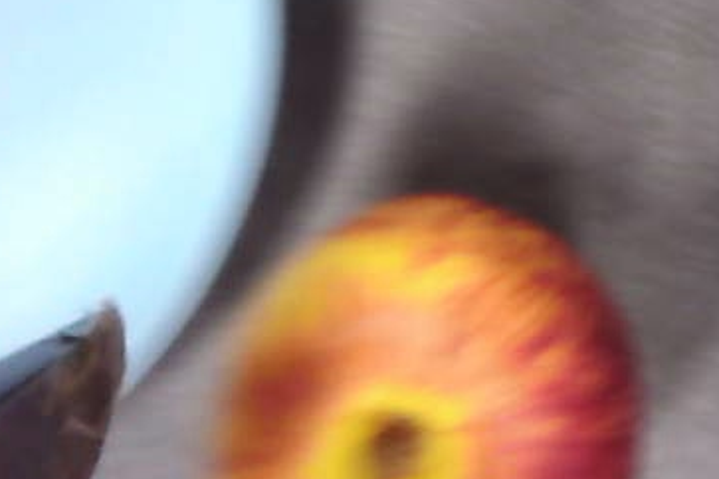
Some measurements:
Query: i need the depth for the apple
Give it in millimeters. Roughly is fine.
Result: 129 mm
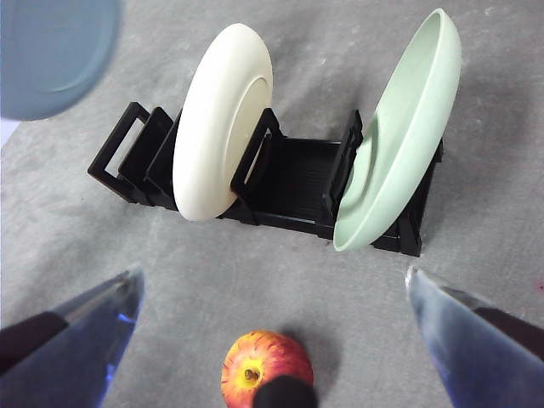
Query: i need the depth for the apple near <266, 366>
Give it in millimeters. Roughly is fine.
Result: 295 mm
